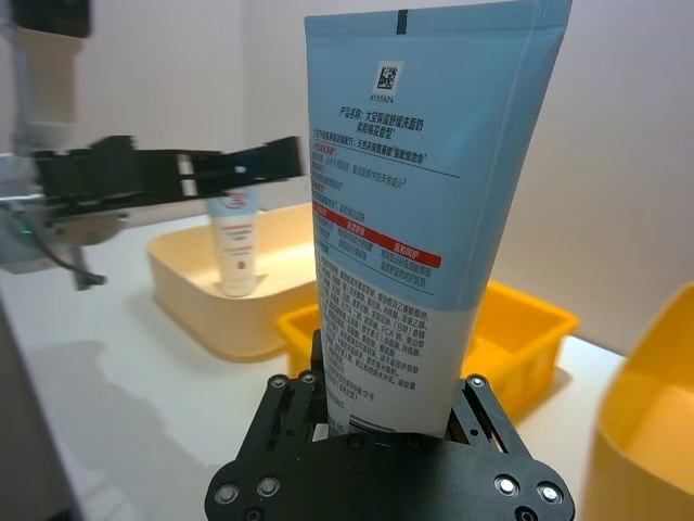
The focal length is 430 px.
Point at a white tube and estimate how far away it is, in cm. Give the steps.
Location: (232, 212)
Opposite edges: (215, 243), (255, 243)
Size in the image = 255 − 215 = 40 px
Actual size ≈ 5.1 cm
Distance = focal length × actual size ÷ size in the image = 430 × 5.1 ÷ 40 = 54.8 cm
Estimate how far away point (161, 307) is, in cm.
54.4
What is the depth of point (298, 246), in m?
0.736
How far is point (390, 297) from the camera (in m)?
0.109
